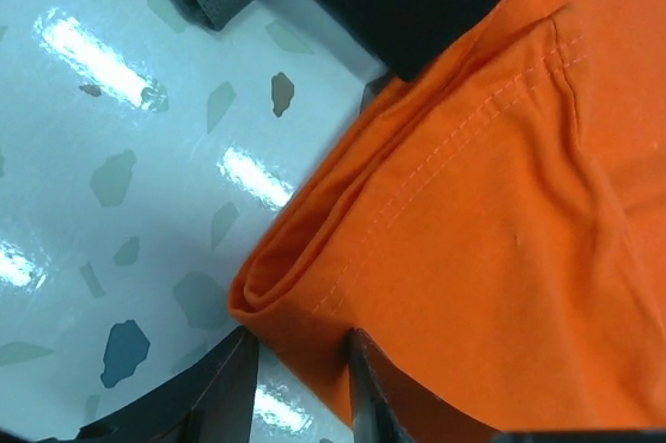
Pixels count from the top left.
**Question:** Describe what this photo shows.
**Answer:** A piece of orange fabric with stitched hems lies folded on a shiny, pale surface with scattered grey and brown flecks. Two dark gripper fingers reach in from the bottom edge at a folded corner of the cloth, and other dark parts are visible at the top. Bright reflections of lights show on the surface.

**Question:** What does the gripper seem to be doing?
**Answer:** It seems to be grasping or folding an orange piece of fabric by its corner.

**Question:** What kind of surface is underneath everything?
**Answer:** A shiny, pale, terrazzo-like speckled surface

**Question:** How far must the end effector move forward until its tips are level with the orange-red t-shirt seen at <511, 222>, in centimeters? Round it.
**Answer:** Estimated 4cm.

